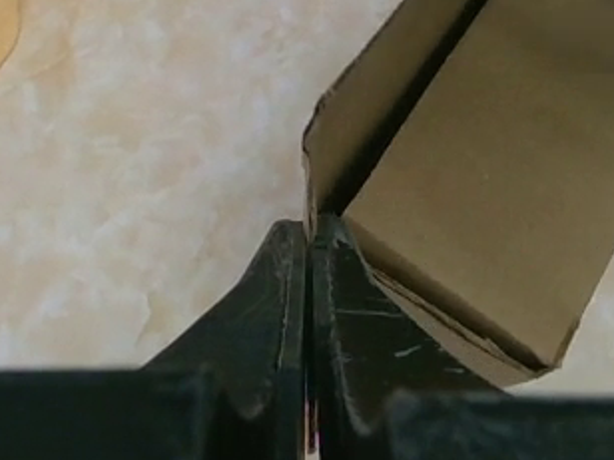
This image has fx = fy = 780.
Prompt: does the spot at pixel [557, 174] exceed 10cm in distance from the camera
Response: yes

